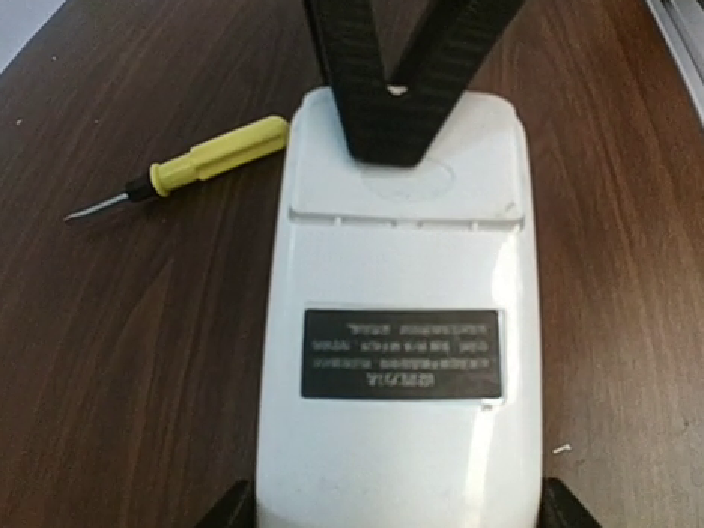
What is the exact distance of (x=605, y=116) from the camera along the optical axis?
22.8cm

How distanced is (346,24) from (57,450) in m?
0.227

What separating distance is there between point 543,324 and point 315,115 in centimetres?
12.2

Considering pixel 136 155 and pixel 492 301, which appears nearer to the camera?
pixel 492 301

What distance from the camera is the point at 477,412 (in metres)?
0.086

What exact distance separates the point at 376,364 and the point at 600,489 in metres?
0.111

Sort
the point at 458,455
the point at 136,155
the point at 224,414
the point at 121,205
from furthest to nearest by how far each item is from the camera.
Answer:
the point at 136,155 → the point at 121,205 → the point at 224,414 → the point at 458,455

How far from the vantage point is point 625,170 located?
20.8 centimetres

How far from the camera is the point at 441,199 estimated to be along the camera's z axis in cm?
9.9

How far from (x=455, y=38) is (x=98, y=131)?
33.6 centimetres

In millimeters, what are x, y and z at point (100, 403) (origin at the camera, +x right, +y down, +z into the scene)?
(-119, 66, 214)

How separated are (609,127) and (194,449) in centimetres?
24.2

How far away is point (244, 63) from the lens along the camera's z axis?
1.098ft

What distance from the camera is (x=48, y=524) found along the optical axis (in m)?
0.186

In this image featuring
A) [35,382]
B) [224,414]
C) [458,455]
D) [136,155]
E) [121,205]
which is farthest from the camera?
[136,155]

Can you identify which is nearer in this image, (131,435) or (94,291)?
(131,435)

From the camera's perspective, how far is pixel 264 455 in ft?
0.289

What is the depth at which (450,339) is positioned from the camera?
9.1cm

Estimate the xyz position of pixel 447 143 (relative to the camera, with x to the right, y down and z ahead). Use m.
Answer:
(0.020, -0.025, 0.104)

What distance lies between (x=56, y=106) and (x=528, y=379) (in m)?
0.461

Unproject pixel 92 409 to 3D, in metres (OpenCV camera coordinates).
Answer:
(-0.123, 0.069, 0.212)

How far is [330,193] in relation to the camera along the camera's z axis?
102 mm

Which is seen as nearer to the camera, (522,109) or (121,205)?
(522,109)
